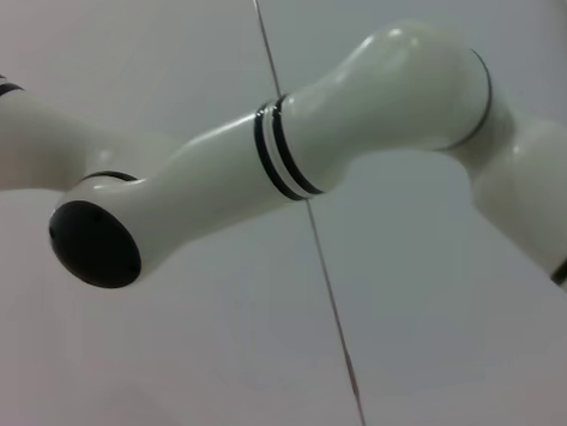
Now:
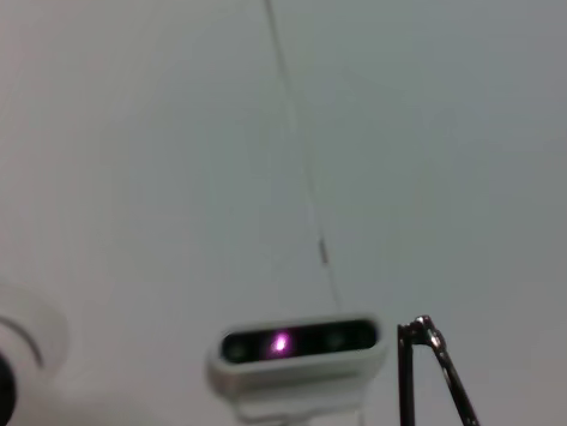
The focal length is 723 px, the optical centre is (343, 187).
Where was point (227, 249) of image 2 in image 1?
[226, 239]
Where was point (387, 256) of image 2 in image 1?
[376, 243]
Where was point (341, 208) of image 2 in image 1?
[332, 199]
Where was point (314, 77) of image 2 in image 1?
[304, 80]
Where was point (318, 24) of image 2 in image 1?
[305, 32]
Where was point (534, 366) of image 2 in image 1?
[515, 343]
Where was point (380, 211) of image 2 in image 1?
[368, 202]
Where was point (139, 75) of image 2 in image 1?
[141, 79]
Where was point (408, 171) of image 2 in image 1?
[392, 164]
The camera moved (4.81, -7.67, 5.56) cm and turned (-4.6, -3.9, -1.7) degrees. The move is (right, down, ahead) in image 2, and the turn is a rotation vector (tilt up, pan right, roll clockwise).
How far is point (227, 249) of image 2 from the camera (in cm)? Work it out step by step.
Match in image 1: (226, 239)
Lens distortion: small
Corrected for the turn = (226, 239) rotated by (4.6, 3.9, 1.7) degrees = (276, 178)
Disparity in y = 178 − 249 = -71 px
Pixels from centre = 178 − 187 = -9 px
Depth = (focal length × move down − pixels from centre × move ahead) / disparity = (723 × (-7.67) − (-9) × 5.56) / (-71) = (-5545.41 − (-50.04)) / (-71) = -5495.37 / (-71) = 77.4 cm
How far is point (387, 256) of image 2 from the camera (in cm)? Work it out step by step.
Match in image 1: (376, 243)
Lens distortion: small
Corrected for the turn = (376, 243) rotated by (4.6, 3.9, 1.7) degrees = (425, 187)
Disparity in y = 187 − 256 = -69 px
Pixels from centre = 187 − 187 = 0 px
Depth = (focal length × move down − pixels from centre × move ahead) / disparity = (723 × (-7.67) − 0 × 5.56) / (-69) = (-5545.41 − 0) / (-69) = -5545.41 / (-69) = 80.4 cm
